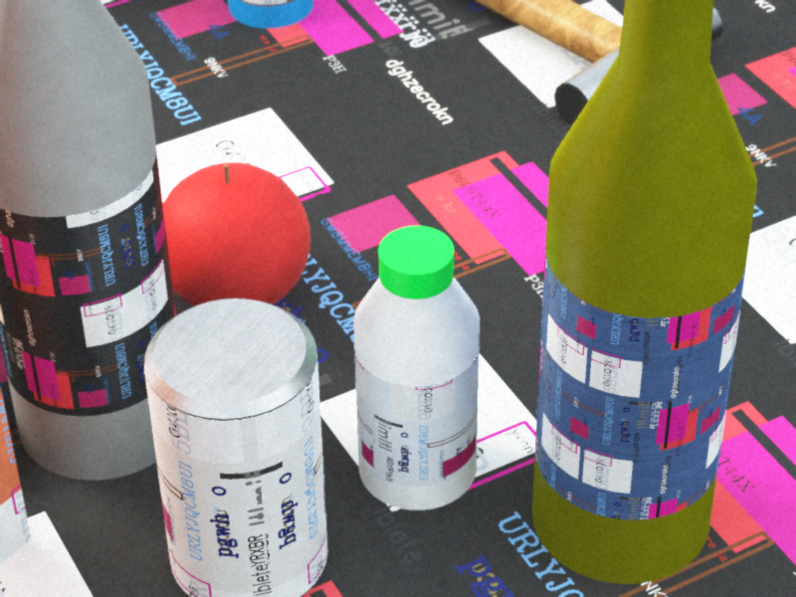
(1) What's the camera's distance to the surface at (x=741, y=97) in cm? Answer in JSON.
Solution: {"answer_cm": 107.9}
(2) For this image, determine the depth of the can near (x=239, y=449). Give it in cm. Answer in JSON.
Solution: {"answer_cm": 74.7}
(3) So how far away from us is the bottle near (x=417, y=375) in this picture in cm? Answer in JSON.
Solution: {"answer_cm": 80.5}
(4) Compute the depth of the surface at (x=411, y=488) in camera coordinates. Give it in cm. Answer in JSON.
Solution: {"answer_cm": 85.0}
